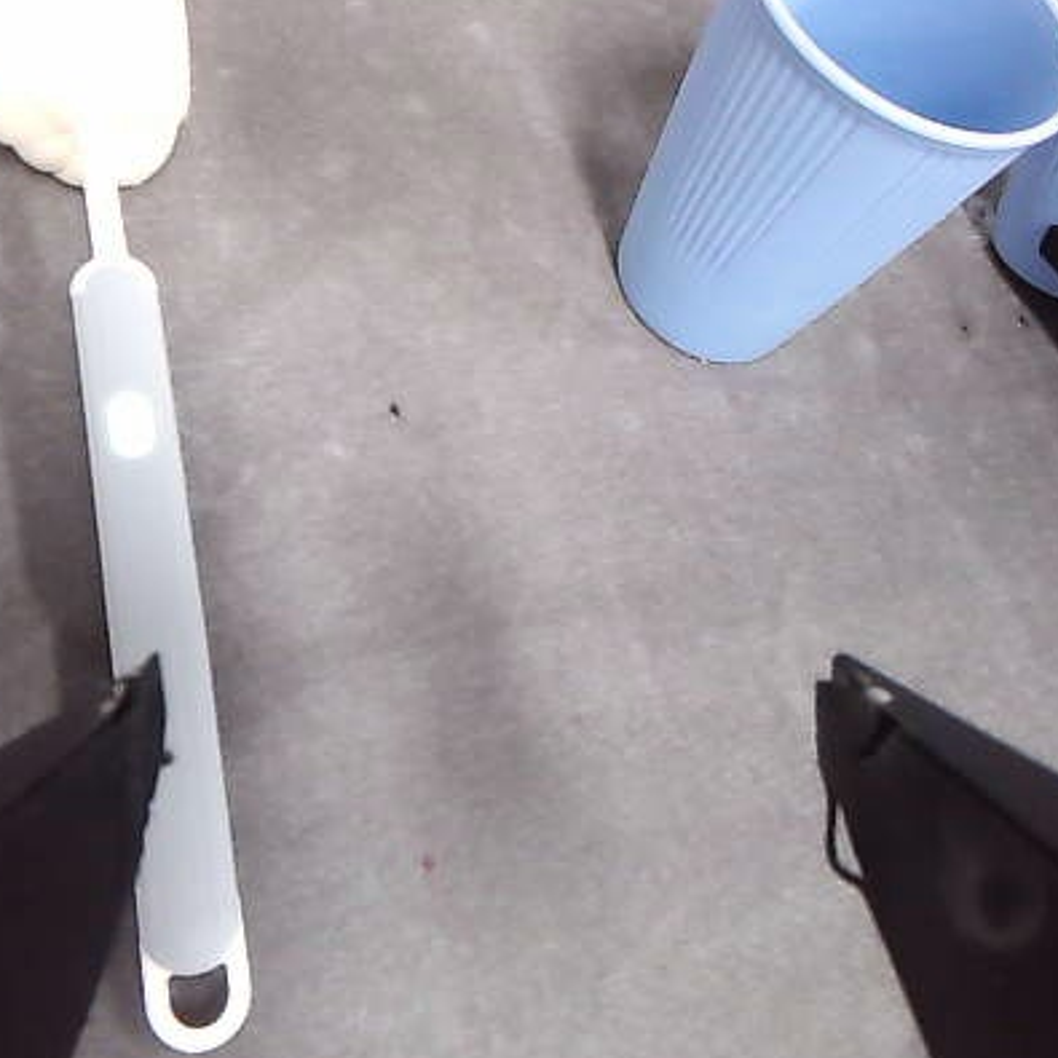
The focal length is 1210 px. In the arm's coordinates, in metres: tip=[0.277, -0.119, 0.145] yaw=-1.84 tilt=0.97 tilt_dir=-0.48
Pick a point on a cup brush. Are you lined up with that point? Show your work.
Cup brush: pixel (129, 486)
Where the gripper would land if lowered vertically: (302, 952)
Gap right in the picture ~ -0.047 m
Gap up in the picture ~ 0.084 m
Picture right, in the arm's axes = (cos(yaw), sin(yaw)) = (cos(-1.84), sin(-1.84)) = (-0.266, -0.964)
Picture up, in the arm's axes = (-sin(yaw), cos(yaw)) = (0.964, -0.266)
Move = gap right * picture right + gap up * picture up = -0.047 * (-0.266, -0.964) + 0.084 * (0.964, -0.266) = (0.093, 0.023) m
New position = tip + move = (0.277, -0.119) + (0.093, 0.023) = (0.370, -0.096) m
Distance to move = sqrt(0.093**2 + 0.023**2) = 0.096 m
Lined up (within 0.02 m)? 0.096 >= 0.02, so no
